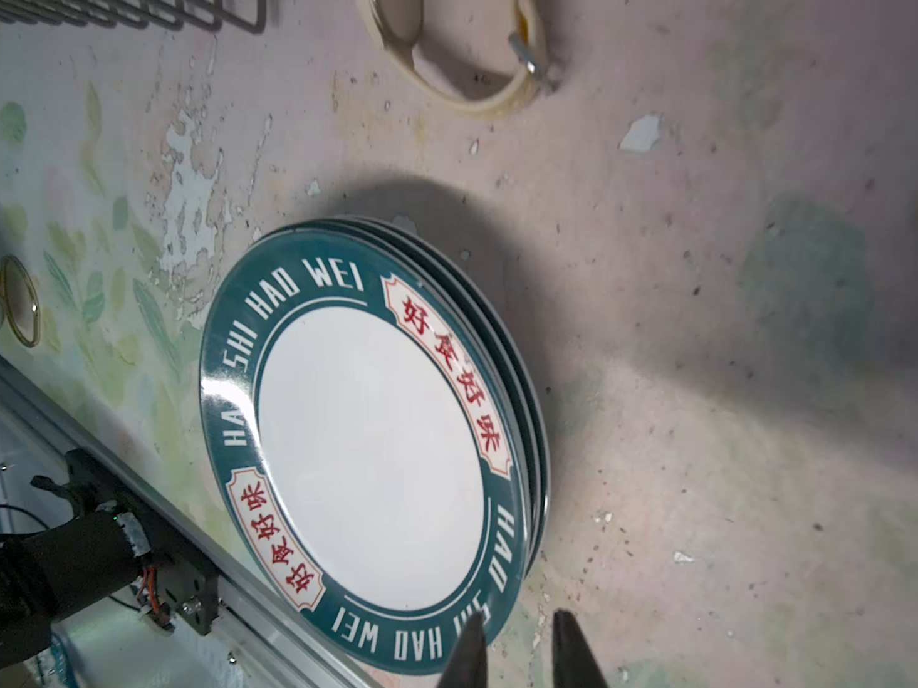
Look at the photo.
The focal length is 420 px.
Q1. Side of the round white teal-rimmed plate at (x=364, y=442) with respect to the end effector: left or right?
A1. I'd say left.

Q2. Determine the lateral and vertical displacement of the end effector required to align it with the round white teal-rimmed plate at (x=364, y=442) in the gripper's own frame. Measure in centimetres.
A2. The gripper should go 7.0 centimetres to the left and 2.3 centimetres down.

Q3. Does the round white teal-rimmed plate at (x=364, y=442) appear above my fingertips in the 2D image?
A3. Yes.

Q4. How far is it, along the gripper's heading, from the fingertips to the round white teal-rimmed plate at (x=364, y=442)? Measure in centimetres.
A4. It's 10.5 centimetres.

